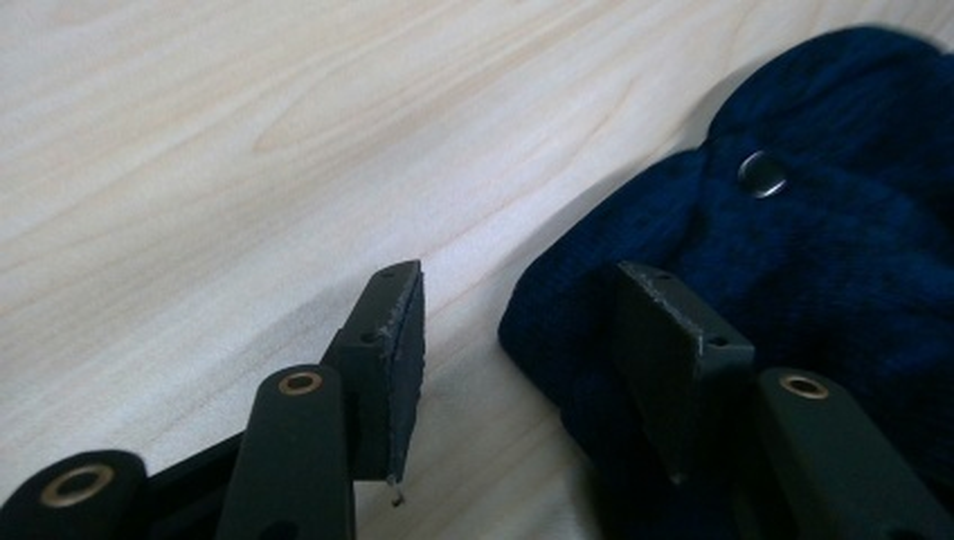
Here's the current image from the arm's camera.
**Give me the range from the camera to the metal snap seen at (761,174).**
11 cm.

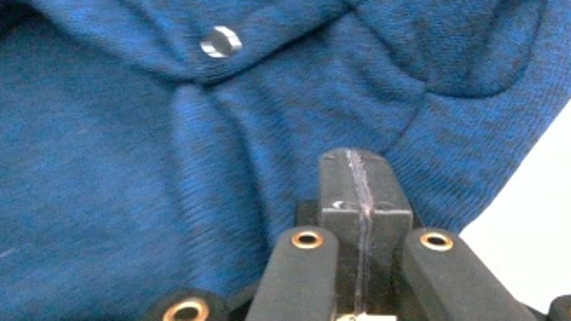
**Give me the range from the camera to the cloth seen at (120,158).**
17 cm.

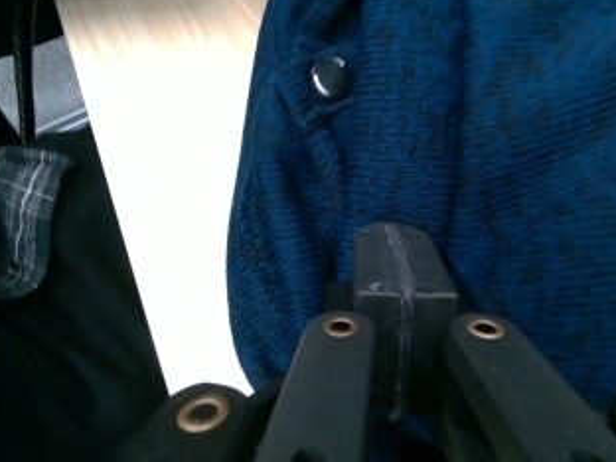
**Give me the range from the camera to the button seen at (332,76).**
13 cm.

